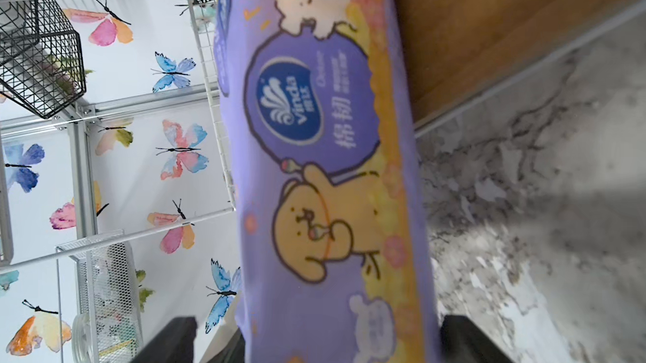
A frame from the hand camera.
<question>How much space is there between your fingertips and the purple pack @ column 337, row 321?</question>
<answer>0.7 in</answer>
